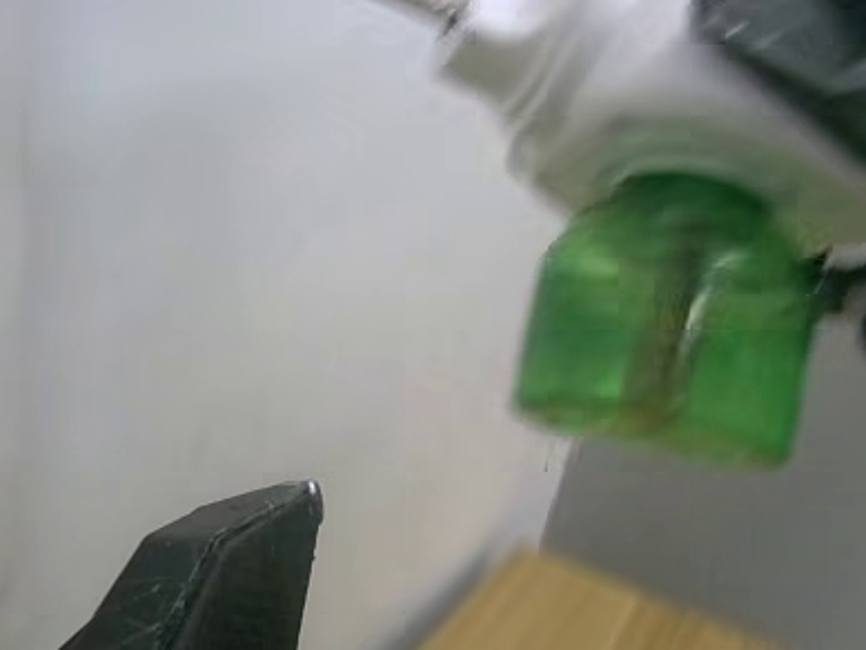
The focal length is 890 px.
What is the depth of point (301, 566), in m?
0.10
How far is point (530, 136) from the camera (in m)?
0.12
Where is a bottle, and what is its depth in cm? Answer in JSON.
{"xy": [673, 303], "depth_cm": 11.6}
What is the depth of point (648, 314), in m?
0.12
